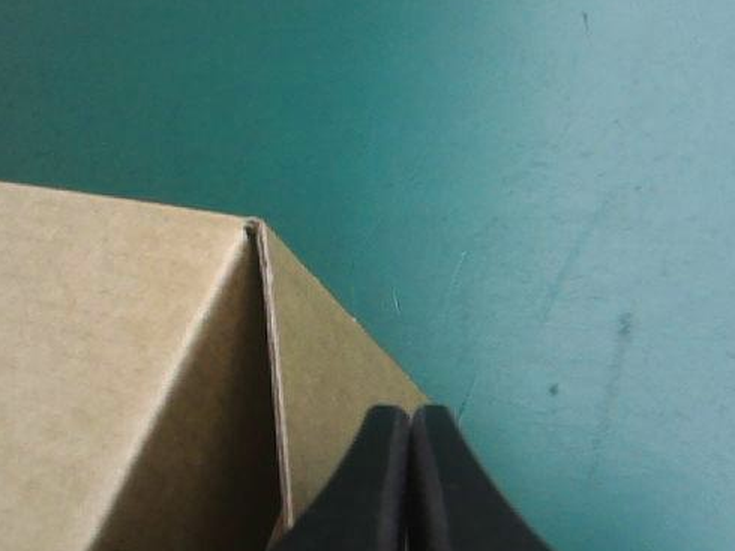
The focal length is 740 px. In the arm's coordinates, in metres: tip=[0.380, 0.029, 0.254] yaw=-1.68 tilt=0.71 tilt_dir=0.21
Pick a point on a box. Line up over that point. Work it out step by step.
Box: pixel (147, 388)
Where the gripper would land: (520, 486)
Offset right in the image ≈ -0.033 m
Offset up in the image ≈ 0.008 m
Image right, in the arm's axes = (cos(yaw), sin(yaw)) = (cos(-1.68), sin(-1.68)) = (-0.109, -0.994)
Image up, in the arm's axes = (-sin(yaw), cos(yaw)) = (0.994, -0.109)
Move = offset right × image right + offset up × image up = -0.033 × (-0.109, -0.994) + 0.008 × (0.994, -0.109) = (0.012, 0.032) m
Goal = tip + move = (0.380, 0.029) + (0.012, 0.032) = (0.392, 0.061) m
Length of the move = √(0.012² + 0.032²) = 0.034 m
Lined up to begin with (within 0.02 m)? 0.034 ≥ 0.02, so no
